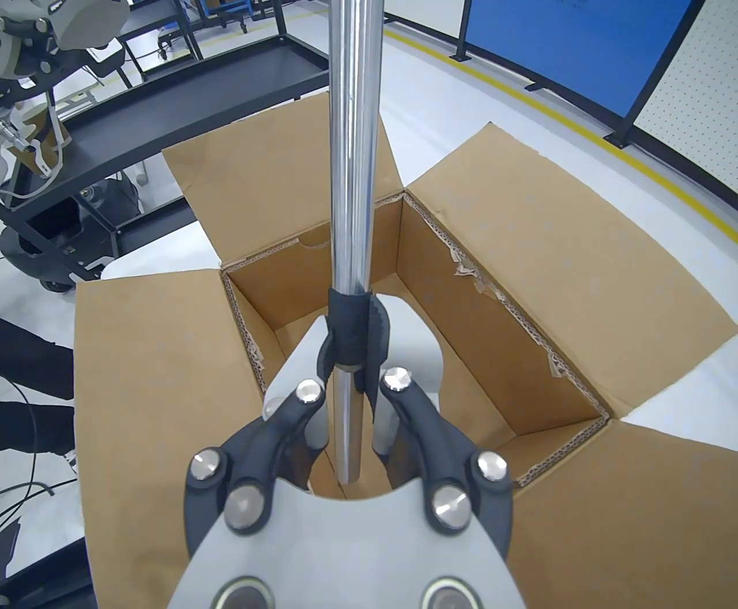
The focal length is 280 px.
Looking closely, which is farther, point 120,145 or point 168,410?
point 120,145

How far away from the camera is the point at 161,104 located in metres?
0.599

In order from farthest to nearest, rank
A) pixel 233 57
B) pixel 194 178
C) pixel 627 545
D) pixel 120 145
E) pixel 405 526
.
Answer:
pixel 233 57 → pixel 120 145 → pixel 194 178 → pixel 627 545 → pixel 405 526

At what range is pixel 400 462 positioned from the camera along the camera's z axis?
79 millimetres

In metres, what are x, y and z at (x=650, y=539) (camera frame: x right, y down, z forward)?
(0.140, 0.112, 0.119)

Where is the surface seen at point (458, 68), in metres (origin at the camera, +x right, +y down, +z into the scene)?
(0.734, -1.814, 1.993)

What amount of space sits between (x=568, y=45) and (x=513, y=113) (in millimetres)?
478

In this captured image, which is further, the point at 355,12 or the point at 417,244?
the point at 417,244

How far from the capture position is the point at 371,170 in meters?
0.092

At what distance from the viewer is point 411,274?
40.3 centimetres

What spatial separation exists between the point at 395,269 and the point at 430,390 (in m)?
0.368

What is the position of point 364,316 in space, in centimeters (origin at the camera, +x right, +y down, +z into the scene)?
(0.1, 0.5, 11.7)

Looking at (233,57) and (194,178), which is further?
(233,57)

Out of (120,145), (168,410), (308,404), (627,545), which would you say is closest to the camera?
(308,404)

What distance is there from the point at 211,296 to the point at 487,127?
0.352m

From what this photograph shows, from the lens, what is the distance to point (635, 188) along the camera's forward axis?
1.347 metres

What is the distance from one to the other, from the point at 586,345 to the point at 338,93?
0.244 m

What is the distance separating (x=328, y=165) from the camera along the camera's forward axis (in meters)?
0.298

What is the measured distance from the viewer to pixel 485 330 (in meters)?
0.295

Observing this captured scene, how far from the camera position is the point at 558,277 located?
23.2 centimetres

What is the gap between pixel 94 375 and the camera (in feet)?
0.632

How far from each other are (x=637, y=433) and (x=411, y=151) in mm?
1690
